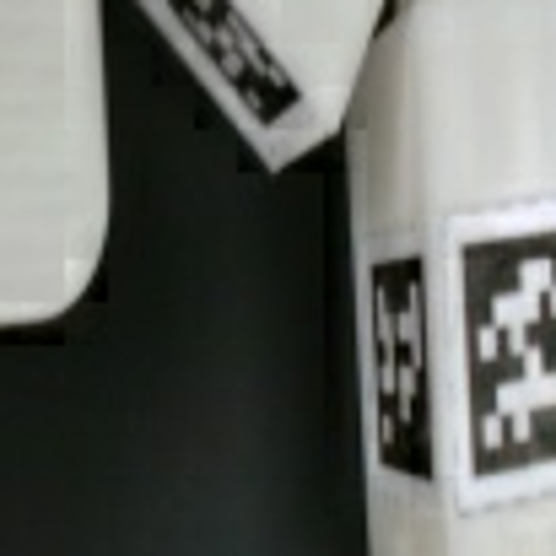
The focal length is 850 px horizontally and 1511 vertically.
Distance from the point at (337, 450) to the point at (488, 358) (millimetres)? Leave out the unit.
34
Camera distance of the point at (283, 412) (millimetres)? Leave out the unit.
151
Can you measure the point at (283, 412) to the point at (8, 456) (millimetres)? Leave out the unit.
47
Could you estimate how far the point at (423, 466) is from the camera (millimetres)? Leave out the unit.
134
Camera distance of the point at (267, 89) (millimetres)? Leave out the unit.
133
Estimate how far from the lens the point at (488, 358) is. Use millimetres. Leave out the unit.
130
